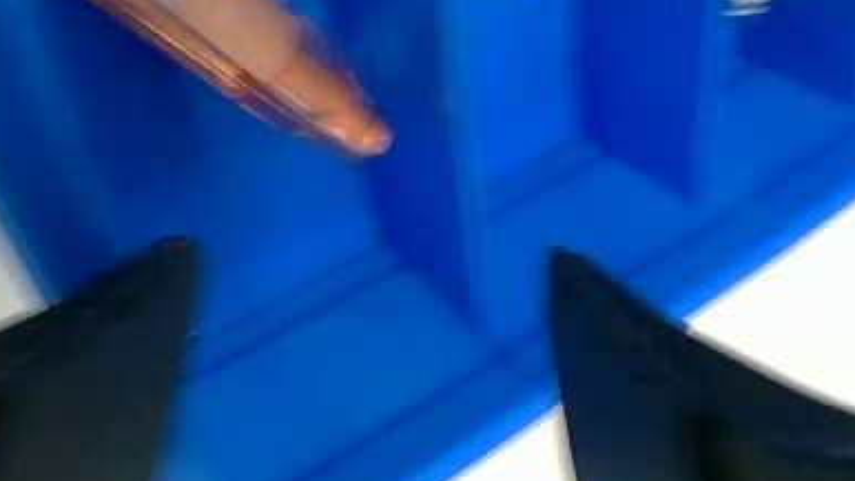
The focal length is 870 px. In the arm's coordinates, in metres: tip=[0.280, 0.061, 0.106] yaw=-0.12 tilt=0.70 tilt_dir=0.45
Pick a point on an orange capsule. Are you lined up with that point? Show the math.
Orange capsule: pixel (233, 29)
Going straight down, the gripper lands at: (164, 79)
Error right in the picture ≈ 0.009 m
Error up in the picture ≈ 0.020 m
Picture right, in the arm's axes = (cos(yaw), sin(yaw)) = (cos(-0.12), sin(-0.12)) = (0.993, -0.120)
Picture up, in the arm's axes = (-sin(yaw), cos(yaw)) = (0.120, 0.993)
Move = error right * picture right + error up * picture up = 0.009 * (0.993, -0.120) + 0.020 * (0.120, 0.993) = (0.011, 0.019) m
New position = tip + move = (0.280, 0.061) + (0.011, 0.019) = (0.291, 0.080) m
Length of the move = sqrt(0.011^2 + 0.019^2) = 0.022 m
Lined up (within 0.02 m)? 0.022 >= 0.02, so no
